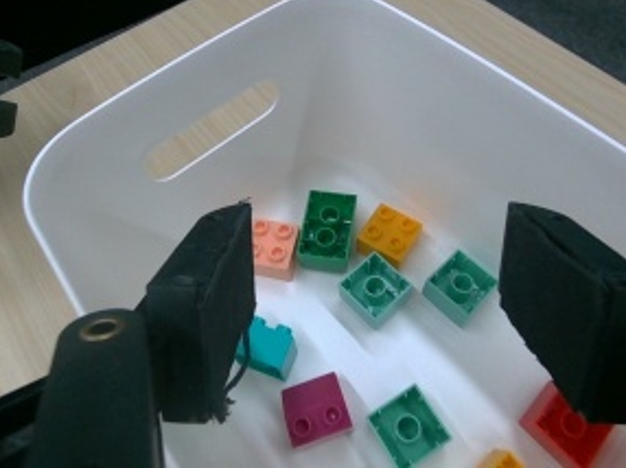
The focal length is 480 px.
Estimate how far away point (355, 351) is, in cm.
28.6
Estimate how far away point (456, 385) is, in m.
0.272
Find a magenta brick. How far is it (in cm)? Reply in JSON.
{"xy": [316, 414], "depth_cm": 25.2}
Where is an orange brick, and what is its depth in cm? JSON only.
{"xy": [274, 232], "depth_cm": 30.3}
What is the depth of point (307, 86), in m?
0.277
